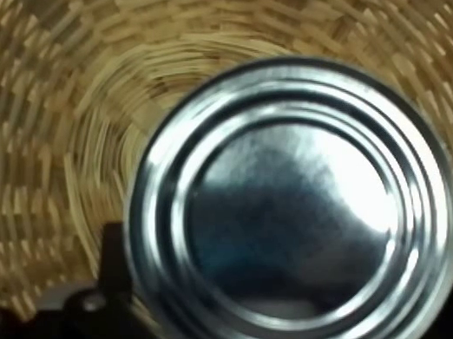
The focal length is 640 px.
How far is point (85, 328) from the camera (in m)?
0.111
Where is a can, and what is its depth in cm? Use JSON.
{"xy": [296, 207], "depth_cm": 12.3}
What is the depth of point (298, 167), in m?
0.123
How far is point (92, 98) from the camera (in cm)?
21.0
